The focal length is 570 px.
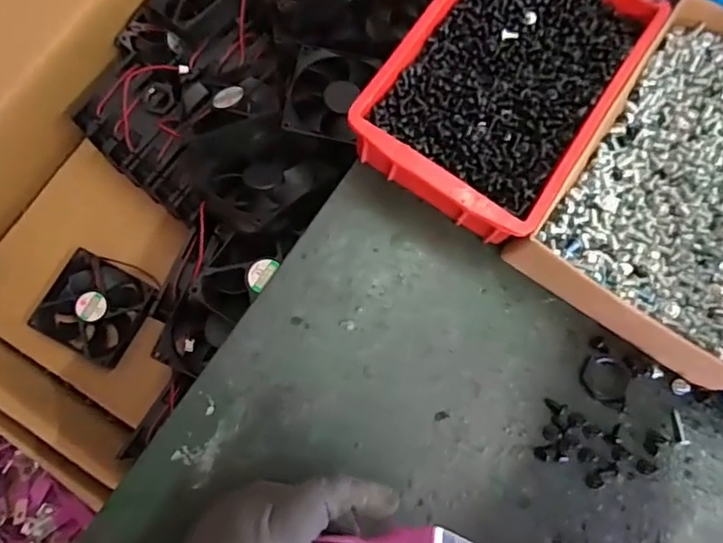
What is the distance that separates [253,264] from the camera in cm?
46.2

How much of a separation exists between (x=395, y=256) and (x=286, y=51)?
0.804ft

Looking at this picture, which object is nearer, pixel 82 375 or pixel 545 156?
pixel 545 156

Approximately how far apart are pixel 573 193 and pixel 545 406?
0.456 ft

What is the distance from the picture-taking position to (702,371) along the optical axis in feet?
1.232

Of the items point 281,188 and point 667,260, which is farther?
point 281,188

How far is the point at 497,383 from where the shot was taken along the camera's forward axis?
377mm

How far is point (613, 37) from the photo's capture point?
0.374 metres

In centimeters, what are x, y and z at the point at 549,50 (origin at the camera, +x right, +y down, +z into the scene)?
(12.4, -14.6, 37.8)

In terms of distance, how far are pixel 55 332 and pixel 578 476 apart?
496 millimetres

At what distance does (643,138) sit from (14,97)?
0.541 m

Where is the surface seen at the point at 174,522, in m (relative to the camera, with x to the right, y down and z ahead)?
(-0.113, 0.152, 0.341)

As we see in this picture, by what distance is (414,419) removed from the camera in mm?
367

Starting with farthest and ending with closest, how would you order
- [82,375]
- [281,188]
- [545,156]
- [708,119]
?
[82,375] > [281,188] > [708,119] > [545,156]

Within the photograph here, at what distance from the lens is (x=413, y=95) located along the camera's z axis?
14.55 inches

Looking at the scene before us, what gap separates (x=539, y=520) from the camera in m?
0.359

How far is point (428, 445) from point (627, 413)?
0.434 feet

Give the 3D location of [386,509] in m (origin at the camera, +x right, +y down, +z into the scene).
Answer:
(0.013, 0.123, 0.294)

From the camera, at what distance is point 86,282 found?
1.883 ft

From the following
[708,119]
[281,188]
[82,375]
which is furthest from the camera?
[82,375]

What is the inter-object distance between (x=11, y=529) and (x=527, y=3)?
0.687 meters

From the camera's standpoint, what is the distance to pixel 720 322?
0.363m

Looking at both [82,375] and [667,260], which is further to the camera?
[82,375]
